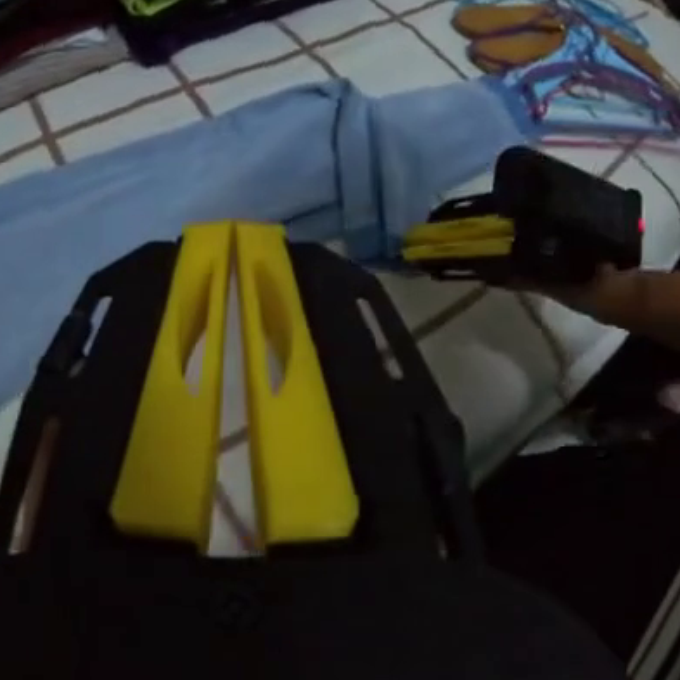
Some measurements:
The distance between the lens and pixel (507, 44) is 73.0 centimeters.
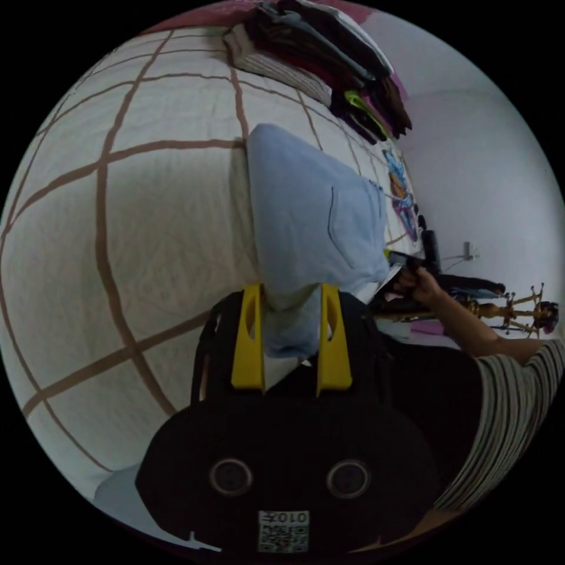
The distance between the lens and pixel (182, 199) is 14.7 centimeters.
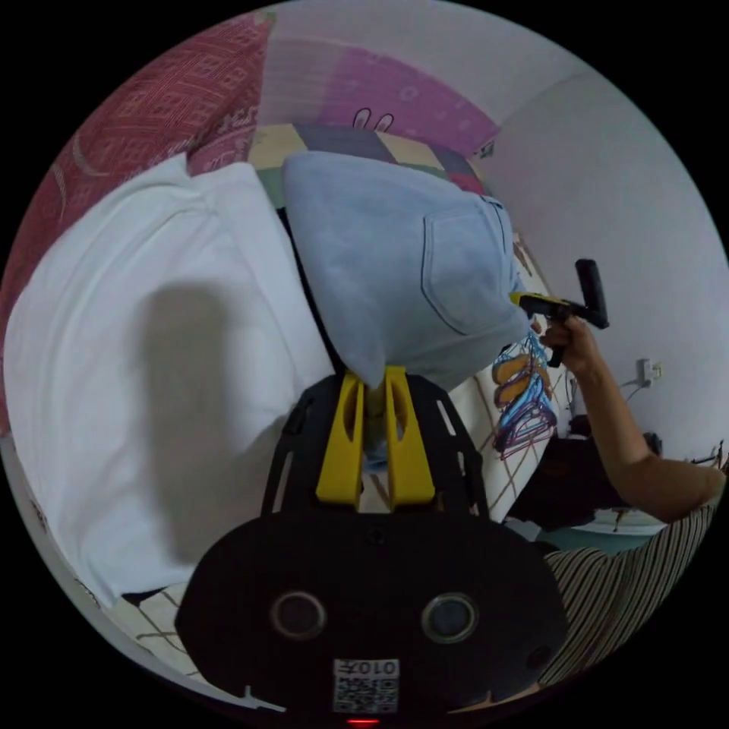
The distance between the lens and pixel (457, 399) is 46.0 centimeters.
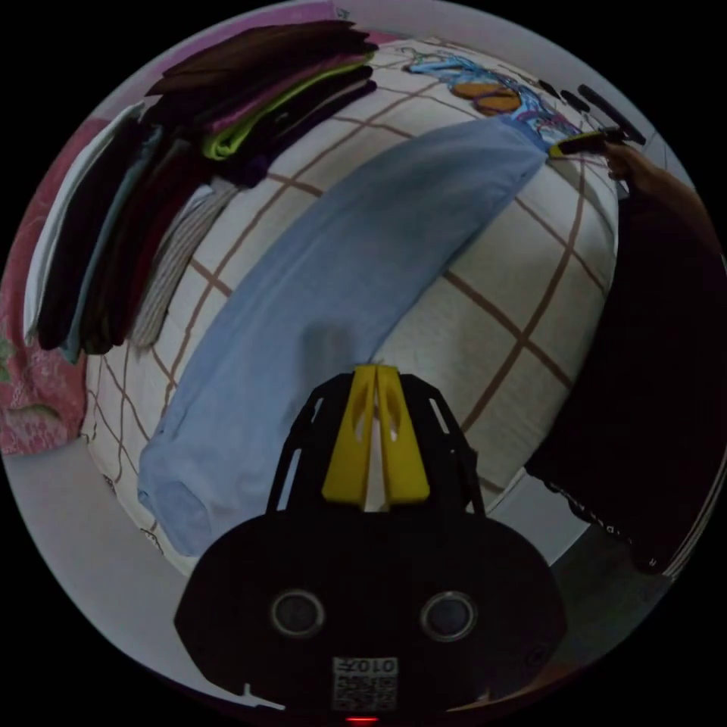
The distance between the lens and pixel (192, 406) is 28.8 centimeters.
